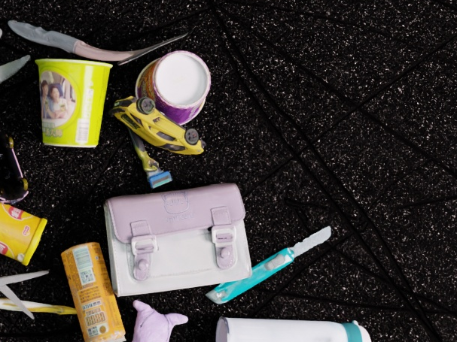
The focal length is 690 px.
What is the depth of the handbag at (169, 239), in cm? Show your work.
Edge pixels: (108, 248), (245, 230)
True size across the view ≈ 20.1 cm
Size in the image = √((245 - 108)² + (248 - 230)²) = 138 px
Distance from the camera = focal length × true size / size in the image = 690 × 20.1 / 138 = 100.5 cm
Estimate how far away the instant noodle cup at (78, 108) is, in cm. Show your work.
Edge pixels: (73, 59), (73, 147)
True size across the view ≈ 12.7 cm
Size in the image = 147 - 59 = 88 px
Distance from the camera = focal length × true size / size in the image = 690 × 12.7 / 88 = 99.6 cm
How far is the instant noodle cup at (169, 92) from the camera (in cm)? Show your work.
Edge pixels: (142, 70), (202, 108)
True size across the view ≈ 10.6 cm
Size in the image = √((202 - 142)² + (108 - 70)²) = 71 px
Distance from the camera = focal length × true size / size in the image = 690 × 10.6 / 71 = 103.0 cm
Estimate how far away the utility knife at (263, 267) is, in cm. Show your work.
Edge pixels: (210, 299), (331, 231)
True size across the view ≈ 21.4 cm
Size in the image = √((331 - 210)² + (299 - 231)²) = 139 px
Distance from the camera = focal length × true size / size in the image = 690 × 21.4 / 139 = 106.2 cm
